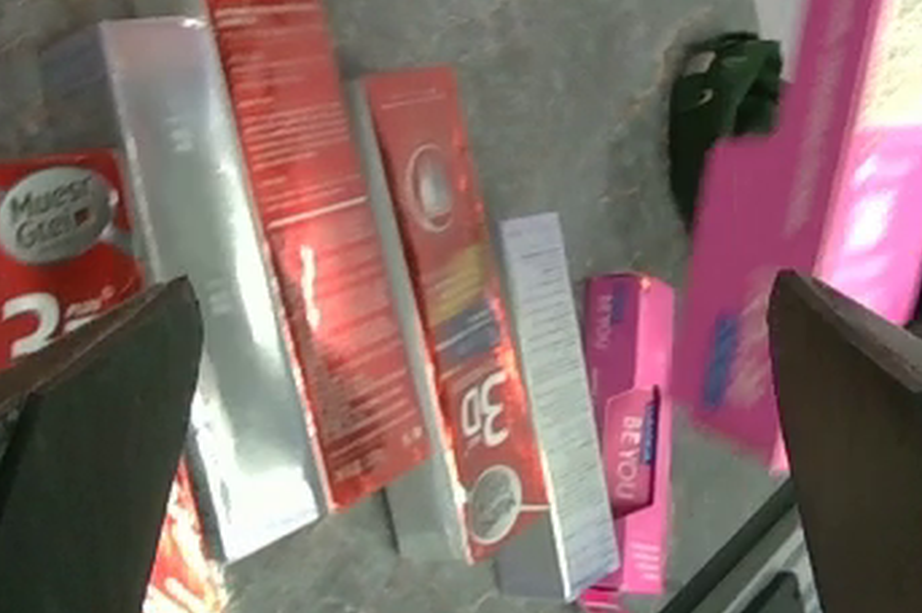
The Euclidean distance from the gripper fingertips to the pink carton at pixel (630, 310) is 41.2 centimetres.
